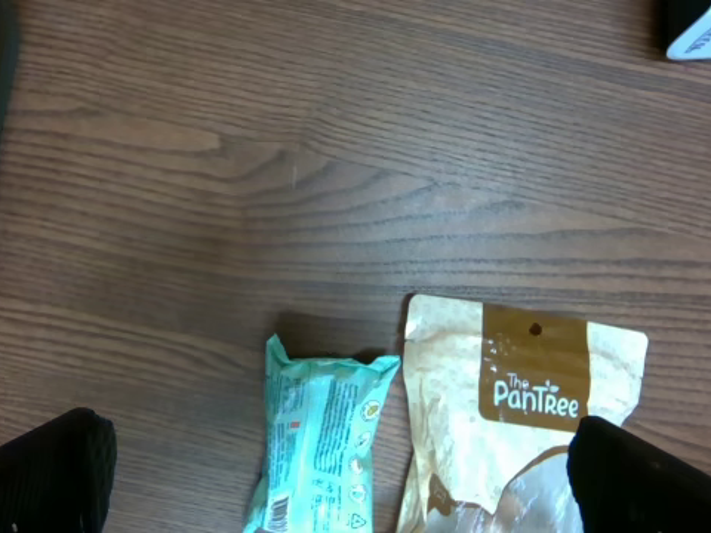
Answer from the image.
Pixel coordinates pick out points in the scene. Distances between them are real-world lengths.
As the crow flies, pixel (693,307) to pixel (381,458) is 219 mm.
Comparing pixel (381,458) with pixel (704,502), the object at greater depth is pixel (381,458).
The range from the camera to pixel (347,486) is 279 mm.
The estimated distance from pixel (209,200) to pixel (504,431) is 216 mm.
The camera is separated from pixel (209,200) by 286 mm.
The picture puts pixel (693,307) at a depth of 308 mm.
